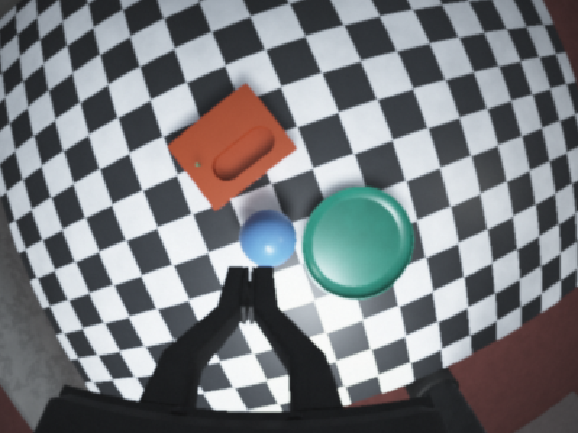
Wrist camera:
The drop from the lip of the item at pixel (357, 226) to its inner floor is 0.012 m.
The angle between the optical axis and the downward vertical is 9°.
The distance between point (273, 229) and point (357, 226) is 0.124 m.
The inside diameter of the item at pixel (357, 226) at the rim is 0.150 m.
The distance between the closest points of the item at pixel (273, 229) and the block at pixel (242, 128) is 0.032 m.
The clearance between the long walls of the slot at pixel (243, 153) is 0.036 m.
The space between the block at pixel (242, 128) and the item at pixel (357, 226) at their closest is 0.071 m.
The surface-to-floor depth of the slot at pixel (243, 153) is 0.015 m.
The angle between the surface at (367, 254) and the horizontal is 0°.
